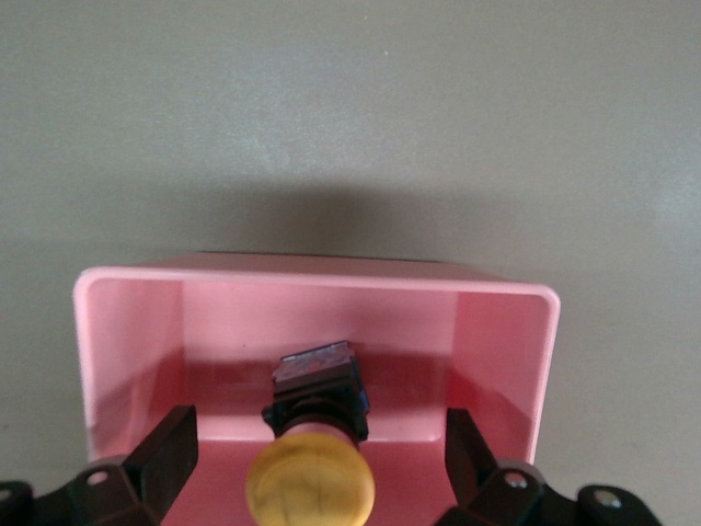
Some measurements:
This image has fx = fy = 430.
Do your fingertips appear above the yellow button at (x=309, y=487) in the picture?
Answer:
Yes
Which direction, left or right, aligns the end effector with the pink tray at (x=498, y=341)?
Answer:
Right
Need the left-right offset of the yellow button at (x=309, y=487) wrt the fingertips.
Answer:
Left by 0.2 centimeters
